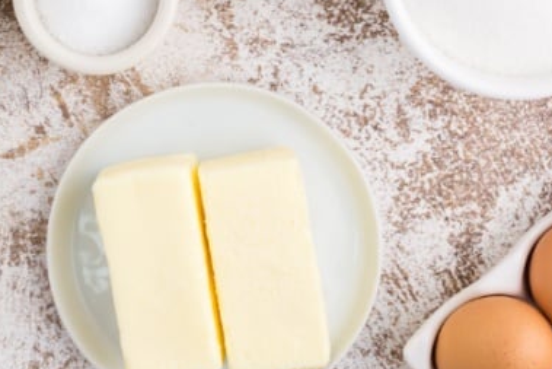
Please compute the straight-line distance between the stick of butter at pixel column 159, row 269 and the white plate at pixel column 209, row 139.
I get 5.9 centimetres.
